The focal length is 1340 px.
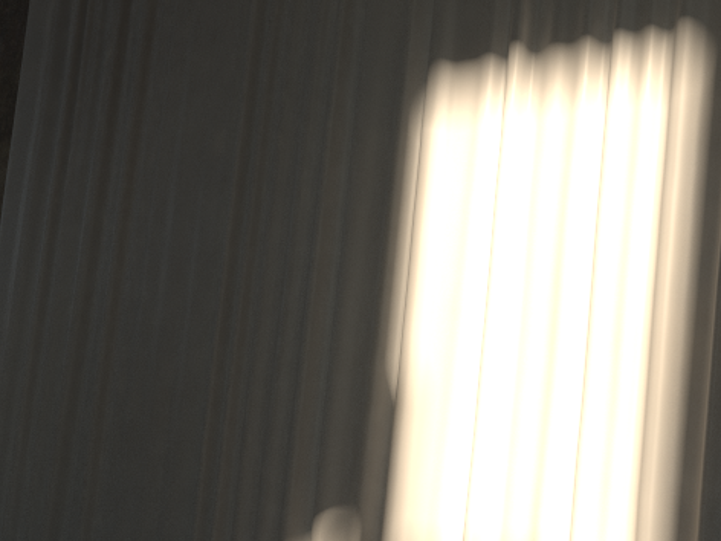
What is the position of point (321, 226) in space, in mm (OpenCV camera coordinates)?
(-264, -285, 9070)

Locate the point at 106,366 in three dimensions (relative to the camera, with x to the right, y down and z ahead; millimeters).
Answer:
(-1911, 709, 9989)

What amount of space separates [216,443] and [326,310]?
48.6 inches

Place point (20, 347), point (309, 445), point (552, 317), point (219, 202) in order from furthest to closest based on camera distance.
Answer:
1. point (20, 347)
2. point (219, 202)
3. point (309, 445)
4. point (552, 317)

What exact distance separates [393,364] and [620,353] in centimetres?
155

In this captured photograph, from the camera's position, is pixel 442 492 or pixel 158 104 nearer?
pixel 442 492

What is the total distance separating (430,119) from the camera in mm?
8745

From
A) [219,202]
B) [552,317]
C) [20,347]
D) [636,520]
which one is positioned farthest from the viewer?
[20,347]

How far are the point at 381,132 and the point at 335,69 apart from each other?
60 cm

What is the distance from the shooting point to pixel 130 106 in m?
10.4

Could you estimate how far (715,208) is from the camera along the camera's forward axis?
7606 millimetres

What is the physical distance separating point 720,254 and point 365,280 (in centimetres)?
232

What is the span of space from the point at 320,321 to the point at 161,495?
1.78 metres

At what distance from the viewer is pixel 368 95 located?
9.09 meters

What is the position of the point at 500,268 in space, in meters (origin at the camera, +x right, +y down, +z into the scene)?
(0.82, 0.00, 8.19)

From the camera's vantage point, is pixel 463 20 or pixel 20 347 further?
pixel 20 347

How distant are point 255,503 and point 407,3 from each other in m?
3.43

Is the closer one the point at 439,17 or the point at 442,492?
the point at 442,492

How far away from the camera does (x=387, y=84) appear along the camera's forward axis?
9.08 metres

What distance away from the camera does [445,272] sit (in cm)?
848

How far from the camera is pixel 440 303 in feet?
27.8

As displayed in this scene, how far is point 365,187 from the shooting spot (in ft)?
29.4

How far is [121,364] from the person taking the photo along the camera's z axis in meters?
9.93
